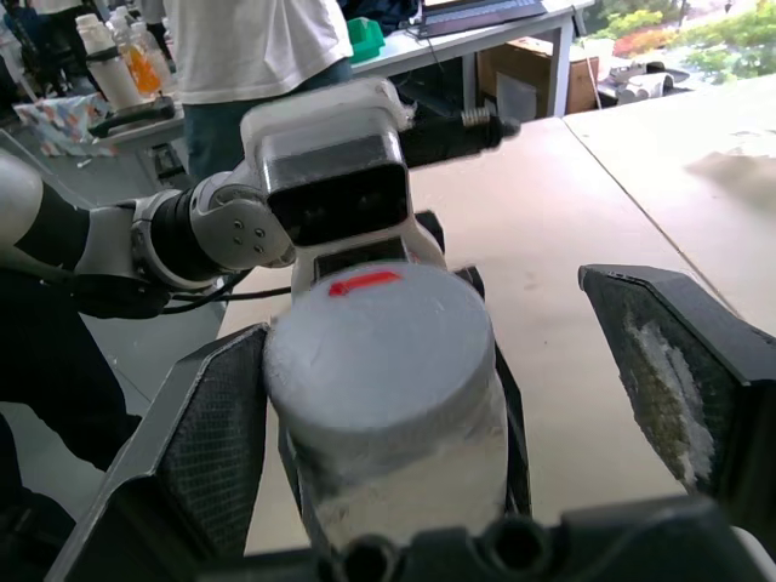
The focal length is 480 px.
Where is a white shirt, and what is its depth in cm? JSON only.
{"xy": [257, 49], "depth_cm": 91.4}
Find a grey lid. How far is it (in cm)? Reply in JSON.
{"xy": [378, 353], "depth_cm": 9.2}
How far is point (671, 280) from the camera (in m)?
0.077
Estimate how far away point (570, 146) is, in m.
0.562
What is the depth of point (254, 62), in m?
0.921
